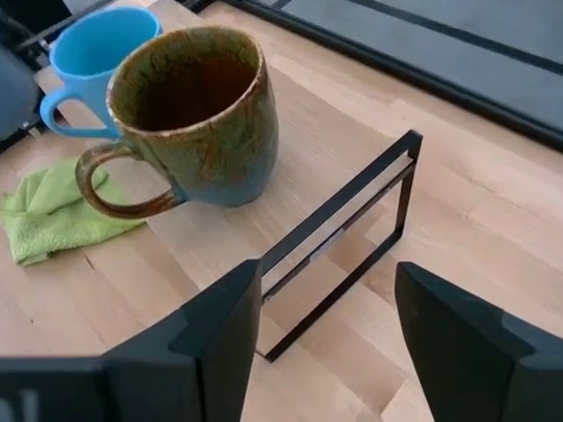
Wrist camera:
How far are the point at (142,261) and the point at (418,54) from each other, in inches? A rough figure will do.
Around 78 in.
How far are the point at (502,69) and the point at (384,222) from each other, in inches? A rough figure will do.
Around 73 in.
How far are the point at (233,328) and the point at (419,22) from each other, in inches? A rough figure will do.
Around 96 in.
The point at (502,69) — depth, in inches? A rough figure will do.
Around 73 in.
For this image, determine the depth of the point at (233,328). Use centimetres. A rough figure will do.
Around 8 cm.
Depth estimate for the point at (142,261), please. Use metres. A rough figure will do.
Around 0.48 m.
